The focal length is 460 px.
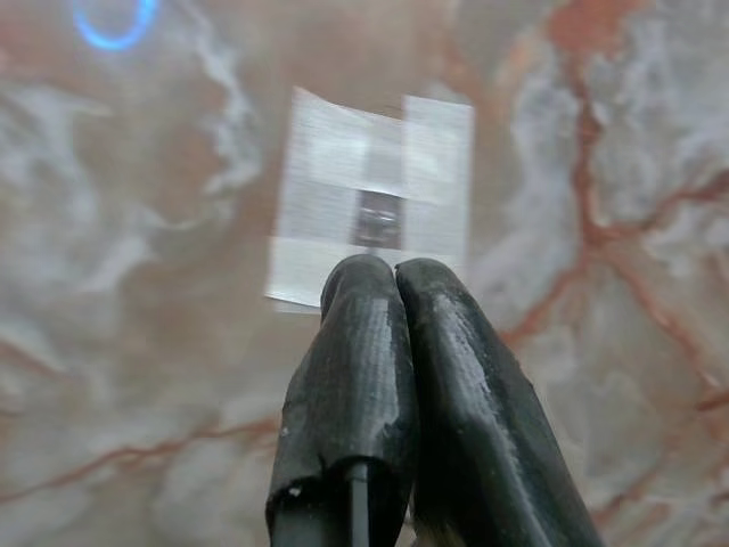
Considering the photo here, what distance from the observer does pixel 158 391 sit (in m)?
0.202

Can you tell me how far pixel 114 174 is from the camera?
18.4cm

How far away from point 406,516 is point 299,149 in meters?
0.165

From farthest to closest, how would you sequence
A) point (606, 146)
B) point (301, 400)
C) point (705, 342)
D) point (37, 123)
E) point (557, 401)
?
point (705, 342) → point (557, 401) → point (606, 146) → point (37, 123) → point (301, 400)

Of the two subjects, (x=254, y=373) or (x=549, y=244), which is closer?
(x=254, y=373)

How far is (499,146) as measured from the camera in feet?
0.747

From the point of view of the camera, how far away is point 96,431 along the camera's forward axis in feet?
0.649

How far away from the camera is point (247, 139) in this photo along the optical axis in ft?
0.641

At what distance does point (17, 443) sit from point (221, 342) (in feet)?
0.301

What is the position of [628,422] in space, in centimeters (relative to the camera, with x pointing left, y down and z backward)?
(-16.4, 9.9, -28.2)

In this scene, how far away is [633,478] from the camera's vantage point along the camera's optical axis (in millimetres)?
291

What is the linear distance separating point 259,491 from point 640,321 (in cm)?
23.5

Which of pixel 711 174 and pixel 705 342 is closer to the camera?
pixel 711 174

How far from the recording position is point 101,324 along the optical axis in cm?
19.1

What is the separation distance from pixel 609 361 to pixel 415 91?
7.63 inches

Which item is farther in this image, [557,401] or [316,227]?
[557,401]

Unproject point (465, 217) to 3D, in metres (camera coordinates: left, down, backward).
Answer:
(-0.051, -0.024, -0.229)

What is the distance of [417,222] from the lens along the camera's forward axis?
8.72 inches

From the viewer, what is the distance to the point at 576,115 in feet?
0.773

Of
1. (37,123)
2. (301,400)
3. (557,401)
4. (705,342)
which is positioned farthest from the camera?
(705,342)

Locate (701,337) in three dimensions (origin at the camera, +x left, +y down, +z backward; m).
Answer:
(-0.211, 0.047, -0.284)

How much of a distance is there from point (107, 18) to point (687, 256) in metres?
0.318

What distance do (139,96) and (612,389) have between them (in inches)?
11.56
